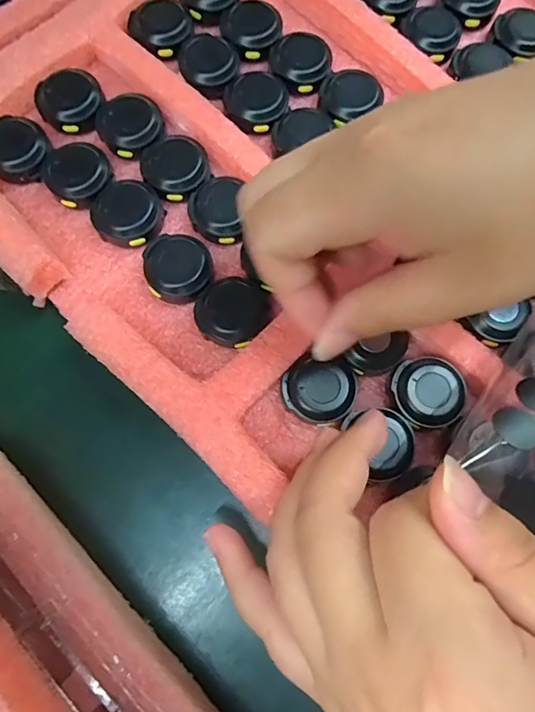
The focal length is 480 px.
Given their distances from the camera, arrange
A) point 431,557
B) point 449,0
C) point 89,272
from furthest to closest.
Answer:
point 449,0
point 89,272
point 431,557

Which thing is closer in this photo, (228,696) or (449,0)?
(228,696)

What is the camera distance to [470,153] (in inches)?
4.67

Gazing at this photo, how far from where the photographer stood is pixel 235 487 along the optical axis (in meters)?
0.181

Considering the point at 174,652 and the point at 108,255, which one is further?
the point at 108,255

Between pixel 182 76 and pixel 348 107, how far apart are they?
0.267ft

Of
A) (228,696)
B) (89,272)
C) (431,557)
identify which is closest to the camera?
(431,557)

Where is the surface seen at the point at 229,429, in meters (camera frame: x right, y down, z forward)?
(-0.015, 0.029, 0.186)

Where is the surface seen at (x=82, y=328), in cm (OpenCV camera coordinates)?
(-7.5, -1.1, 19.4)

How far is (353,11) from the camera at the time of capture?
0.241 m

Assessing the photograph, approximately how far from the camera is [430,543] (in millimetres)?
119

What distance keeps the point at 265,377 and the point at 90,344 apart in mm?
72

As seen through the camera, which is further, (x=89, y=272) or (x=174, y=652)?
(x=89, y=272)

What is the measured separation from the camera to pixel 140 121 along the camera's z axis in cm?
22.3

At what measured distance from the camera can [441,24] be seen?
0.792 feet

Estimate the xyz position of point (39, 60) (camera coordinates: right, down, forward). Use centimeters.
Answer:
(-10.8, -14.0, 22.7)

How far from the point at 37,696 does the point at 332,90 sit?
10.31 inches

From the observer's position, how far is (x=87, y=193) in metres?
0.219

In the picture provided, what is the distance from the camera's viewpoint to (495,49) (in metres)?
0.241

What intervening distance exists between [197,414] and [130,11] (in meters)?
0.204

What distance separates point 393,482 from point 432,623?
0.093 m

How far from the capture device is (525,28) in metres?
0.242

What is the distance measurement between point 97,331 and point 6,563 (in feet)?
0.302
